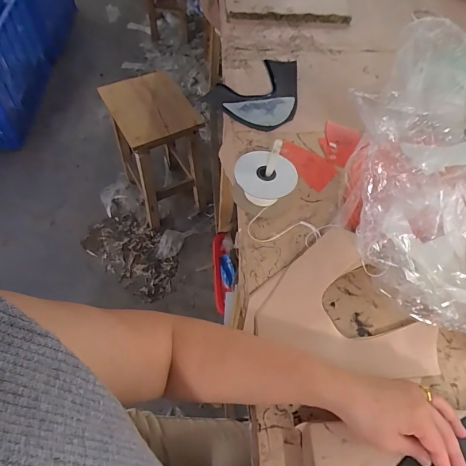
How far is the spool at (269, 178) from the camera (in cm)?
55.2
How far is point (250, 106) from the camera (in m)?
0.701
